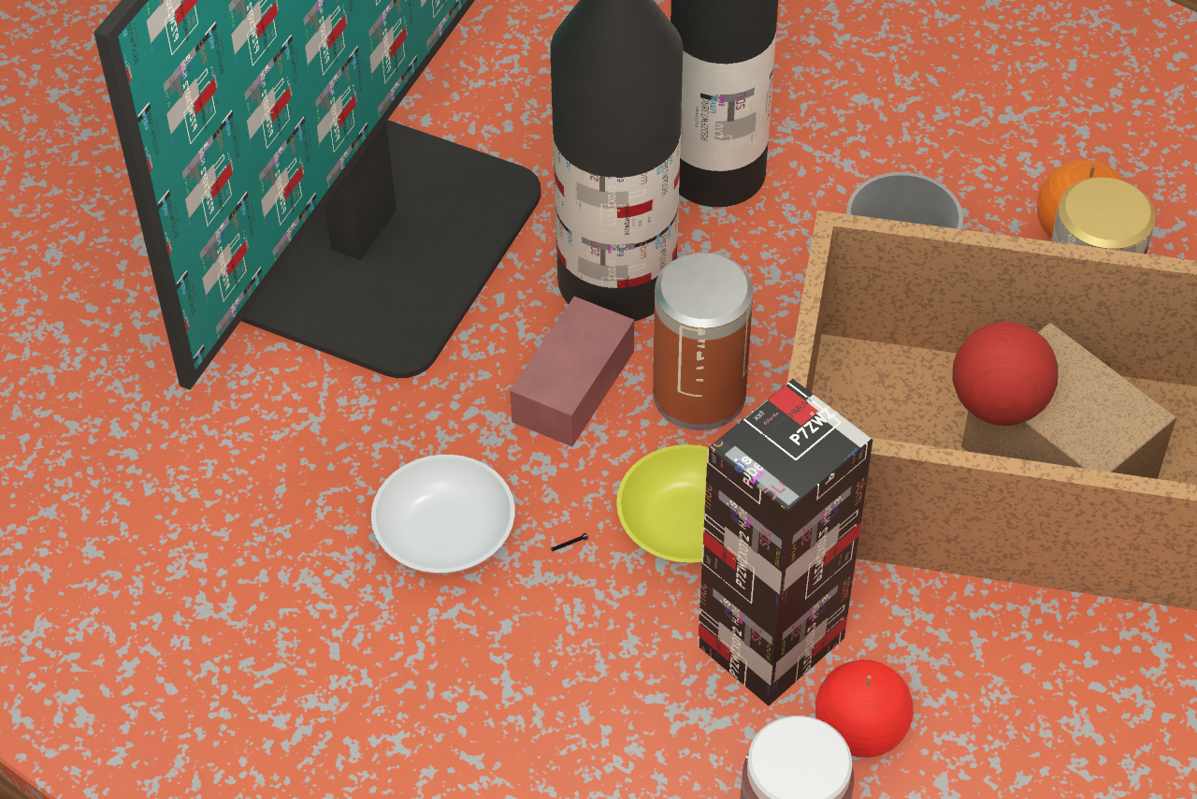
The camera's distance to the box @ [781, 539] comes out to 1.36m.
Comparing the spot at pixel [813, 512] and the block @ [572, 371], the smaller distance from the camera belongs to the spot at pixel [813, 512].
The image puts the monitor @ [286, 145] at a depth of 1.52m.
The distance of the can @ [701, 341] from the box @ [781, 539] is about 0.24m.
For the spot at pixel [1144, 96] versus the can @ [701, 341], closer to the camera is the can @ [701, 341].
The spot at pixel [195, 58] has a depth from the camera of 1.36m.
